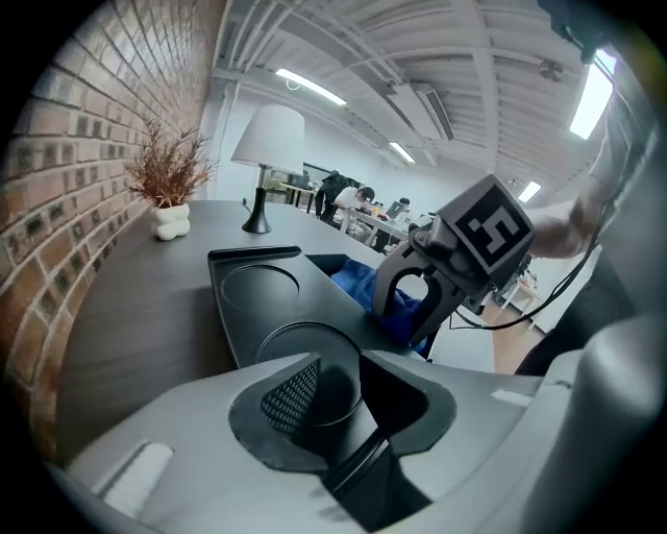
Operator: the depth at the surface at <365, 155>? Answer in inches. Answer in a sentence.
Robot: The scene depth at the surface at <365, 155> is 156.0 inches.
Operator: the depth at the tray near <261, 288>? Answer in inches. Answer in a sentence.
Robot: The scene depth at the tray near <261, 288> is 6.3 inches.
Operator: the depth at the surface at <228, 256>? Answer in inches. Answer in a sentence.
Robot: The scene depth at the surface at <228, 256> is 7.1 inches.
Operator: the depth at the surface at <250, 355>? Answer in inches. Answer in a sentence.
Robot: The scene depth at the surface at <250, 355> is 4.0 inches.
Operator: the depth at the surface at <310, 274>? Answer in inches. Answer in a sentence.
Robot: The scene depth at the surface at <310, 274> is 8.2 inches.
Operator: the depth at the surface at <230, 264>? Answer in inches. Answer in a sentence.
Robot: The scene depth at the surface at <230, 264> is 6.9 inches.
